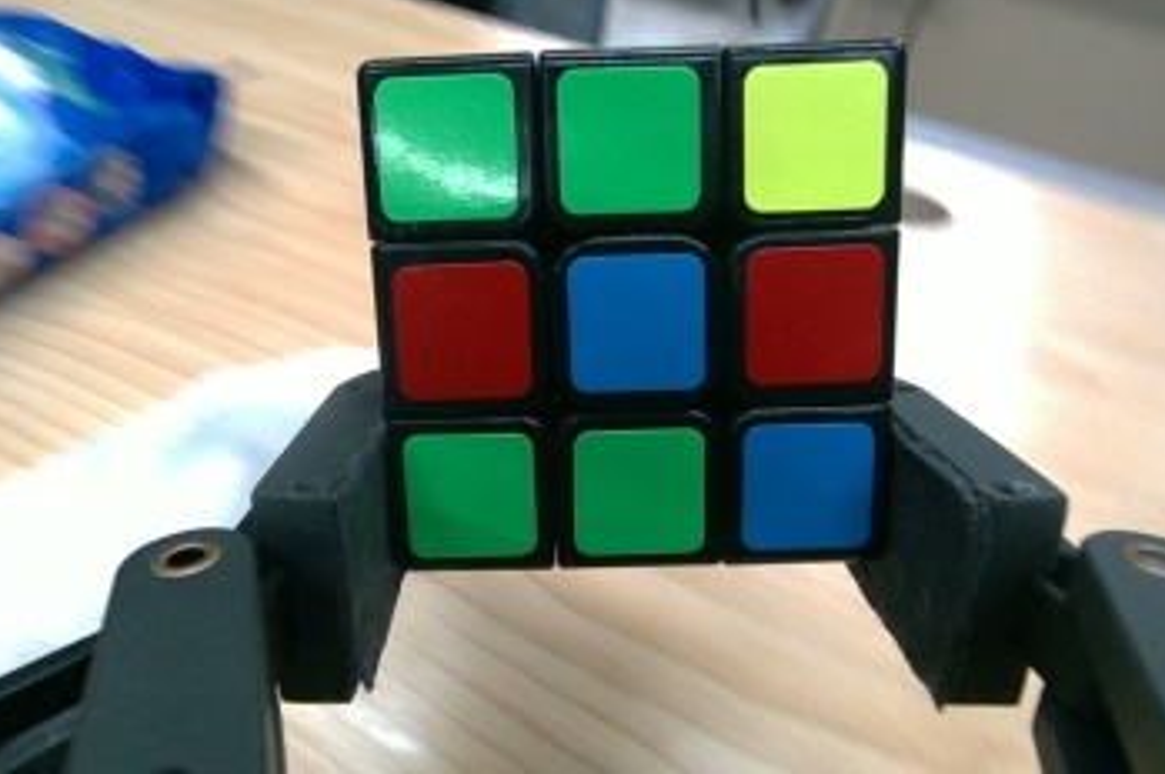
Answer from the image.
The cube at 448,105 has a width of 2 centimeters.
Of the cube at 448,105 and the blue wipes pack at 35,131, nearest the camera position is the cube.
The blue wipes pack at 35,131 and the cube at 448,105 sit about 24 centimeters from each other.
